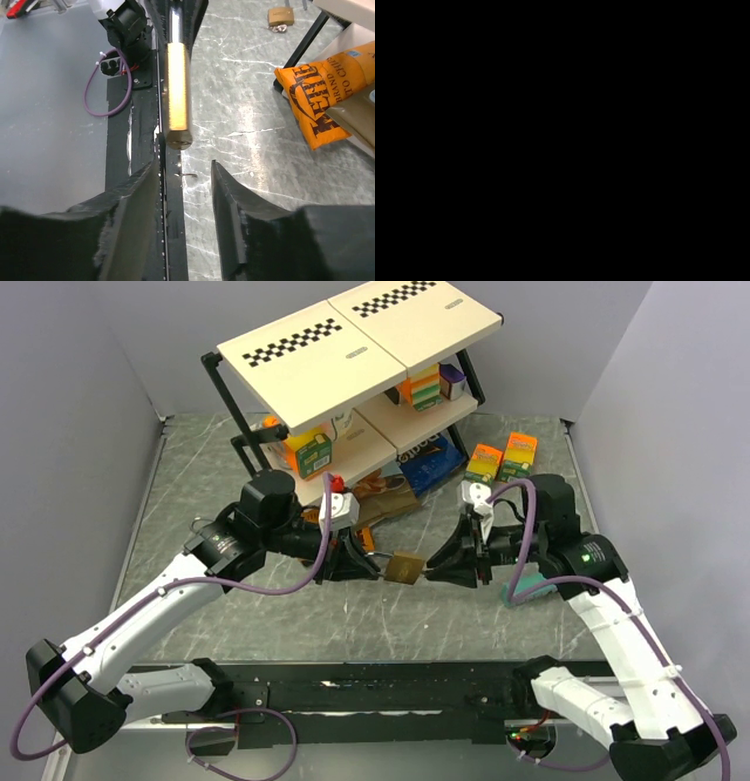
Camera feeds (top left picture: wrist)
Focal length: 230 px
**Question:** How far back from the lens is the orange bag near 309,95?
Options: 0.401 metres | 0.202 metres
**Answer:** 0.401 metres

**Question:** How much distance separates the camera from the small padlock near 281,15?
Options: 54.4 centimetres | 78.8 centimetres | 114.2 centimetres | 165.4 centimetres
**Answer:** 54.4 centimetres

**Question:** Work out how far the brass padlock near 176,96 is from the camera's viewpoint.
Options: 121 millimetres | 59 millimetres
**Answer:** 121 millimetres

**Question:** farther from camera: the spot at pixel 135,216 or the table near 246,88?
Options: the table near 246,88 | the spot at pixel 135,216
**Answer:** the table near 246,88

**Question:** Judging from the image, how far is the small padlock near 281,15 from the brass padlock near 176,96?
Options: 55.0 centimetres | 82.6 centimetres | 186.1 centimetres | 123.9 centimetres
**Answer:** 55.0 centimetres

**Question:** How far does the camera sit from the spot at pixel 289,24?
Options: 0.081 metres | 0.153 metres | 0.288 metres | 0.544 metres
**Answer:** 0.544 metres

